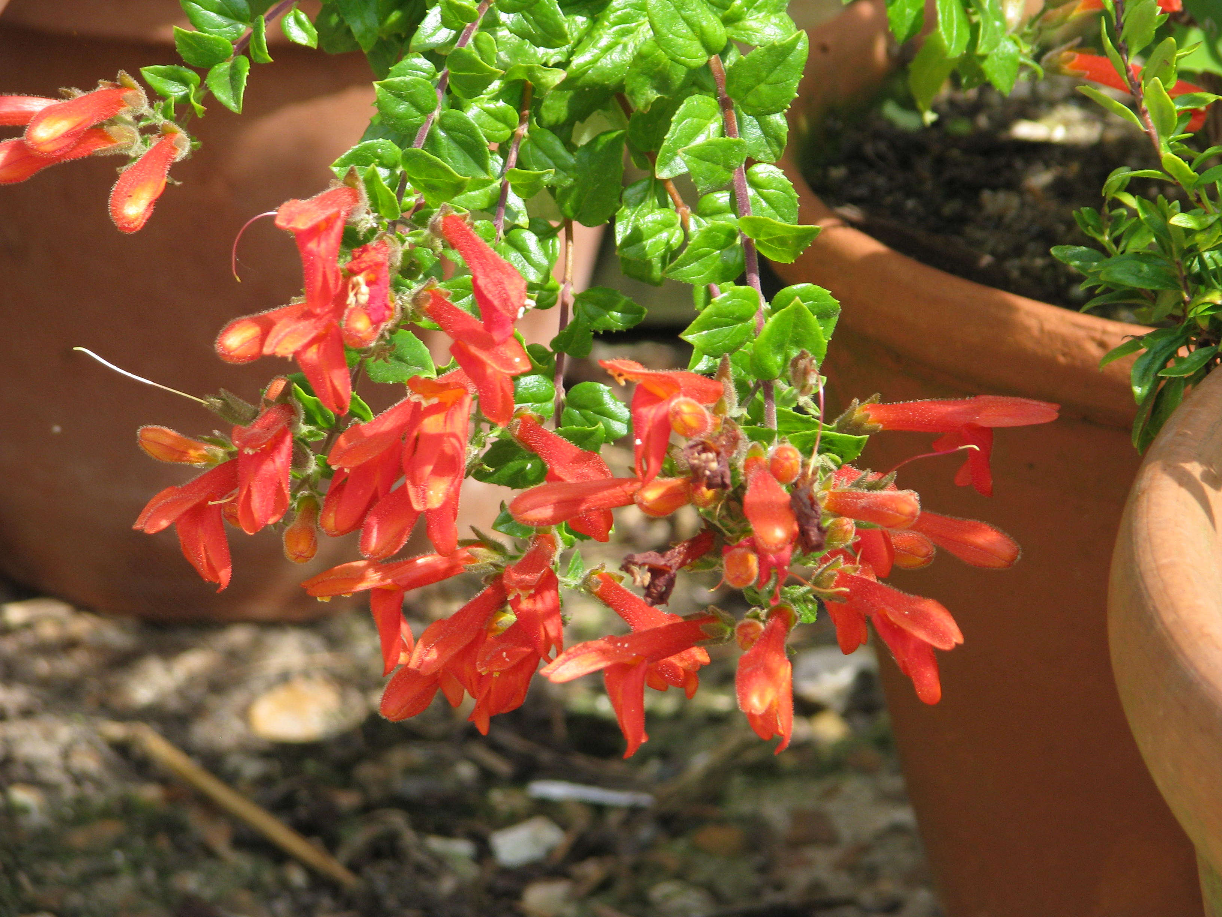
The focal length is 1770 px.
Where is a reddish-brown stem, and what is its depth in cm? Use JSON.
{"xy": [745, 241], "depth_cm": 39.8}
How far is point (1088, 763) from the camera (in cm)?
51.7
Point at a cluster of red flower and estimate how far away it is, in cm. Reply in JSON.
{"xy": [575, 493], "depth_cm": 35.8}
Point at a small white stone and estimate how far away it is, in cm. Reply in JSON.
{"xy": [526, 841], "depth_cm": 63.9}
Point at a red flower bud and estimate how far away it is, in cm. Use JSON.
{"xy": [77, 117], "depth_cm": 37.9}
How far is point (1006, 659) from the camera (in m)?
0.517
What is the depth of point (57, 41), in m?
0.577
